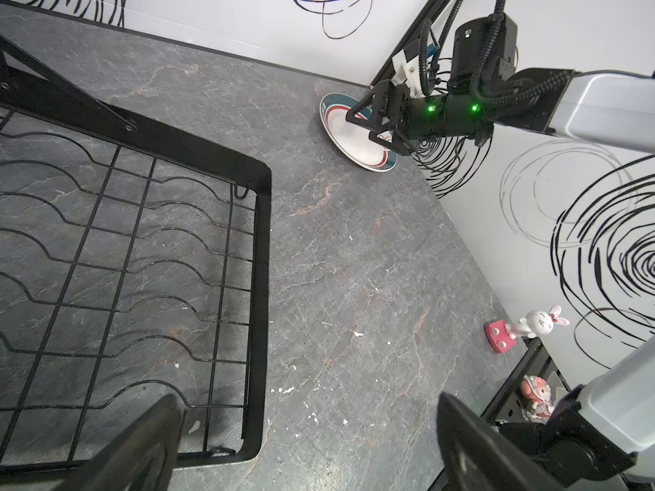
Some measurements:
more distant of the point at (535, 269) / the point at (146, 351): the point at (535, 269)
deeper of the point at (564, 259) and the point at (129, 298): the point at (564, 259)
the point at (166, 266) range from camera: 27.8cm
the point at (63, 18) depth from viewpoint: 35.3cm
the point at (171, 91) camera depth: 39.4cm
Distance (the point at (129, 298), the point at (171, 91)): 30.2cm
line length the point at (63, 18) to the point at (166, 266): 36.9cm
